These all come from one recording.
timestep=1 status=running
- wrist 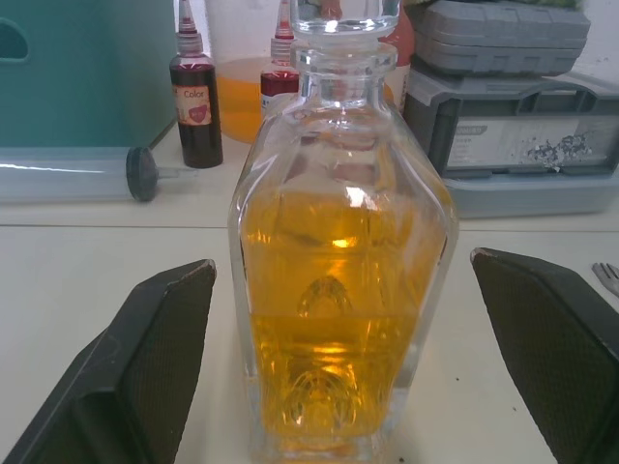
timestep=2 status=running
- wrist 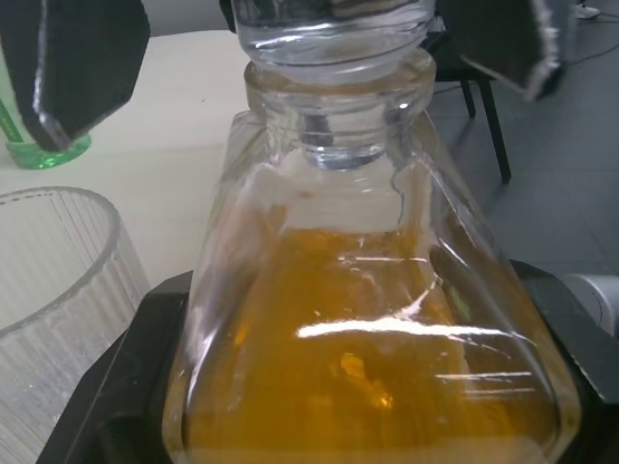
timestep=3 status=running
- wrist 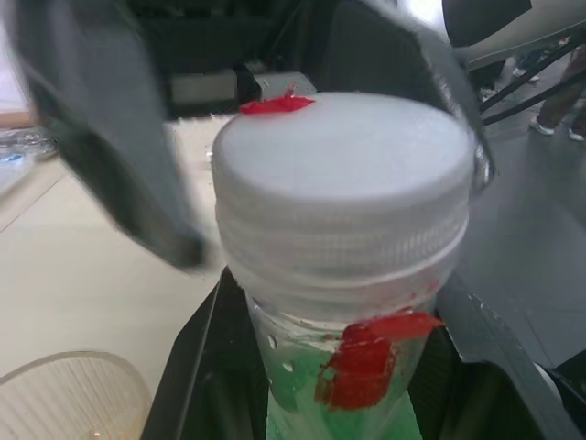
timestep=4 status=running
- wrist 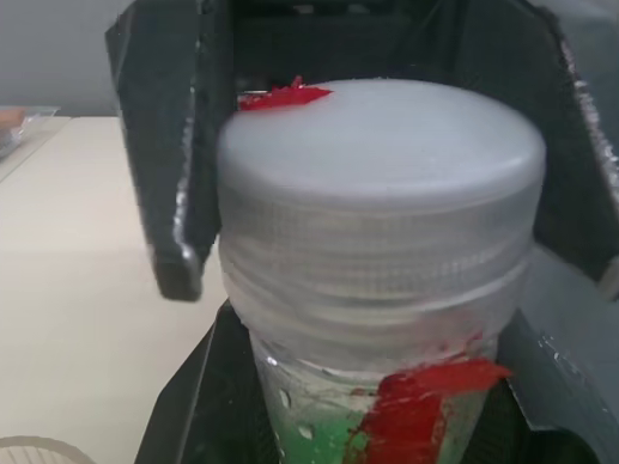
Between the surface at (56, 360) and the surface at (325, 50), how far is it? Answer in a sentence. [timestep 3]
It comes to 15.2 cm.
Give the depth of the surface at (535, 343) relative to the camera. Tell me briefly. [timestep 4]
Around 6.3 cm.
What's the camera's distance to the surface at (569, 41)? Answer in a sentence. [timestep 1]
The camera is 28.7 cm from the surface at (569, 41).
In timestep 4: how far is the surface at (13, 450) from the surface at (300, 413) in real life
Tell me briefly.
Approximately 11.9 cm.
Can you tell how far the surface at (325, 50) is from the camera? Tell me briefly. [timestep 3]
Looks like 8.7 cm.
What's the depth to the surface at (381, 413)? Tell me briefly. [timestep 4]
Around 5.4 cm.
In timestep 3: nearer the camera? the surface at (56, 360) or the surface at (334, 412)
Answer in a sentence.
The surface at (334, 412) is nearer the lens.
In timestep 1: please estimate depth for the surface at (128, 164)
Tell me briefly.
Looks like 27.5 cm.
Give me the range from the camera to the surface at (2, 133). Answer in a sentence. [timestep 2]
The camera is 33.7 cm from the surface at (2, 133).
